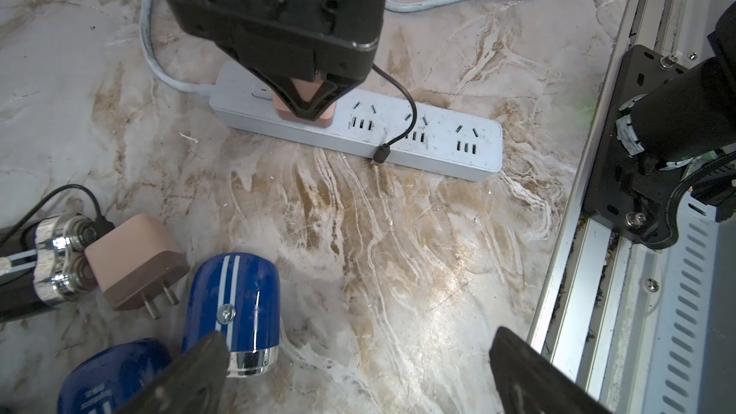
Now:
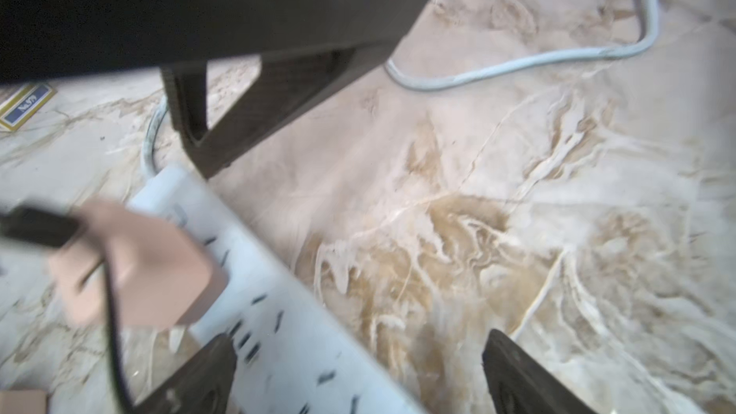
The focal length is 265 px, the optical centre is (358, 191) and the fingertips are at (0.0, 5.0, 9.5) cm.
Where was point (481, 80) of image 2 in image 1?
[437, 5]
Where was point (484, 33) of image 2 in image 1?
out of view
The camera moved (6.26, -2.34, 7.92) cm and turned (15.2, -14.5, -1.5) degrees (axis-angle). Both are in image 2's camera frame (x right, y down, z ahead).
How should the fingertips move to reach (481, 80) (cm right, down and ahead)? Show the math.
Same point in image 1: (437, 5)
Lens distortion: small, but non-square pixels can throw off triangulation
Depth by eye ≈ 20.9 cm
Right of the camera ≈ 9.7 cm
Down from the camera ≈ -8.2 cm
Offset = (right, down, depth) - fingertips = (9.7, -8.2, 20.9) - (0.0, 5.0, 9.5) = (9.7, -13.2, 11.4) cm
Would closing now pinch that exact spot? no
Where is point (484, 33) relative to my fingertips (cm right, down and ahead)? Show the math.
Same point in image 1: out of view, so can't triangulate
Depth by eye ≈ 23.7 cm
Right of the camera ≈ 11.3 cm
Down from the camera ≈ -13.3 cm
Offset = (right, down, depth) - fingertips = (11.3, -13.3, 23.7) - (0.0, 5.0, 9.5) = (11.3, -18.3, 14.2) cm
Would closing now pinch that exact spot? no
